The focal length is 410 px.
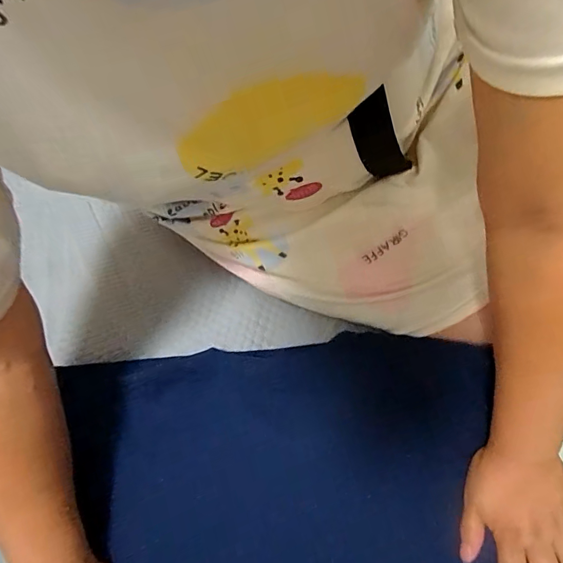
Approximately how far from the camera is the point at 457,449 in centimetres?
36.2

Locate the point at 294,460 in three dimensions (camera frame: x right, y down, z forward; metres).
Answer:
(0.014, 0.183, 0.401)

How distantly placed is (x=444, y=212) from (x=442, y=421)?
0.20m

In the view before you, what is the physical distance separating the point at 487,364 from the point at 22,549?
42.8 cm

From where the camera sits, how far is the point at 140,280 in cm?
51.1

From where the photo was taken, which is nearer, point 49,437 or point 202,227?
point 49,437

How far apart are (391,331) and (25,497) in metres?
0.34

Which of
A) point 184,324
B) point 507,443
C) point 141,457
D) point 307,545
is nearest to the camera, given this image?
point 507,443

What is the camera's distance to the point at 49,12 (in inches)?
7.76

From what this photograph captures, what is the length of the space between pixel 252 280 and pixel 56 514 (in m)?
0.27

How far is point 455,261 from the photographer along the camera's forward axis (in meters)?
0.36

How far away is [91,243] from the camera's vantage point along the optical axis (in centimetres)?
52.9

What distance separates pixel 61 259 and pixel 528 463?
0.53 m

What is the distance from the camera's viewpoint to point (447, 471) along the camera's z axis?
1.182ft

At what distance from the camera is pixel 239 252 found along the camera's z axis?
42.0 cm

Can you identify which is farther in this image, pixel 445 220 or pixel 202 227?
pixel 202 227

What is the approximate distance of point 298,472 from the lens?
39.6 centimetres

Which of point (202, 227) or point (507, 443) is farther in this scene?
point (202, 227)

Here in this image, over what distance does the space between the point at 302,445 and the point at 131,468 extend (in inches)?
6.77

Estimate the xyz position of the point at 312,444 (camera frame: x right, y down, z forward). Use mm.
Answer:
(32, 169, 405)

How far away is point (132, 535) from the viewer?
38.8 centimetres

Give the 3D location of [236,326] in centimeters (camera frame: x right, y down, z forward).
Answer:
(-4.9, 5.4, 47.1)

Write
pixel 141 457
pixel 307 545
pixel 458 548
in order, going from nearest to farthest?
1. pixel 458 548
2. pixel 307 545
3. pixel 141 457
